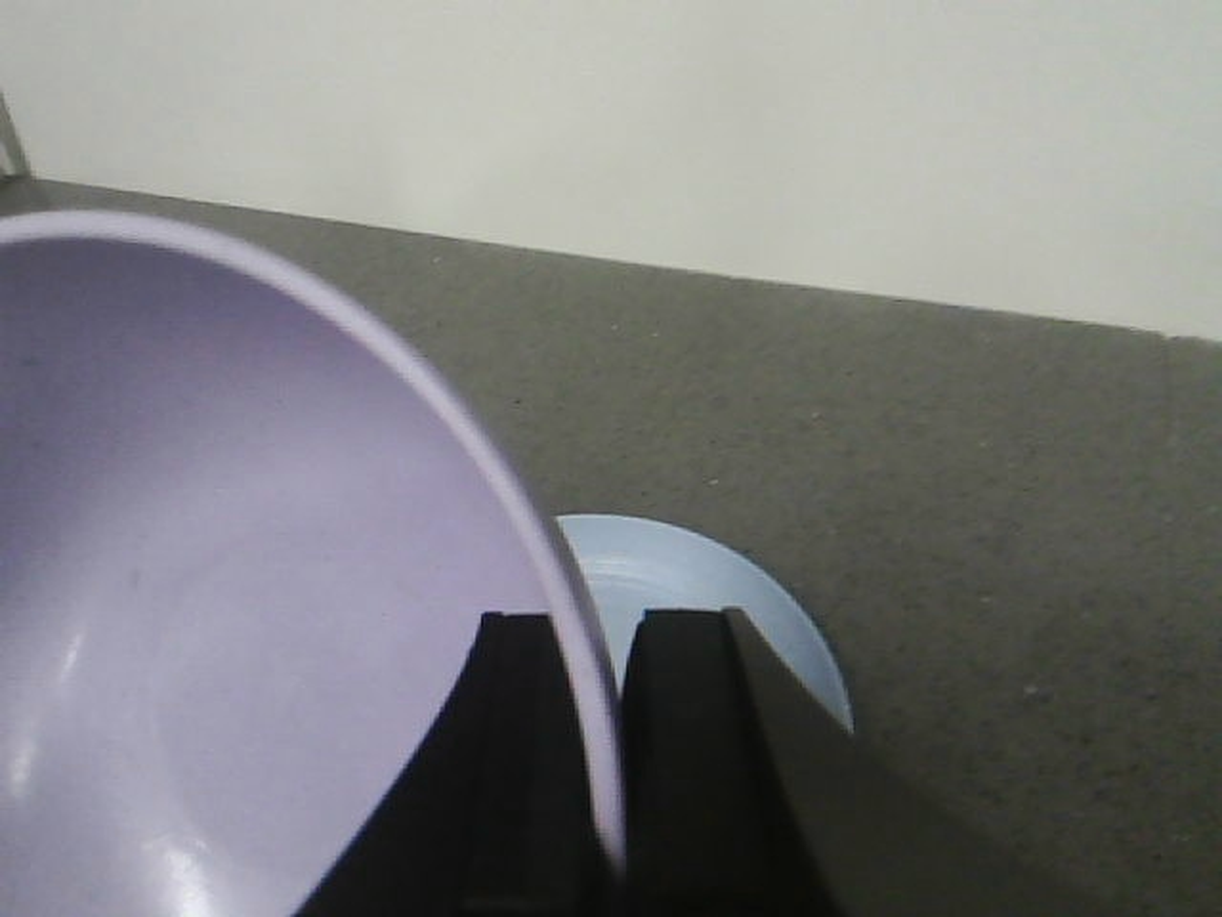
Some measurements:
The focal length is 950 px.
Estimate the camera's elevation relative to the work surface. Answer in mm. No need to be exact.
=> 352
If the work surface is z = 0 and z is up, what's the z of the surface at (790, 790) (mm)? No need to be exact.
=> 280
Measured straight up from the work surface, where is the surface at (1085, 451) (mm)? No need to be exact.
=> 0
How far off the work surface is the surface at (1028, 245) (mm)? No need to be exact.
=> 47
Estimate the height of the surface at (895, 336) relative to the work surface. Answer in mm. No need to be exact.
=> 0
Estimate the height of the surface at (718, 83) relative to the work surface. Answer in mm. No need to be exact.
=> 135
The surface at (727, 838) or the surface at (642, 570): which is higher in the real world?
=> surface at (727, 838)
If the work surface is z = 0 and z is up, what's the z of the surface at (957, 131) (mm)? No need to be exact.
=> 115
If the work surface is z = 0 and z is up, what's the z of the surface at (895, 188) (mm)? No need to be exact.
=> 76
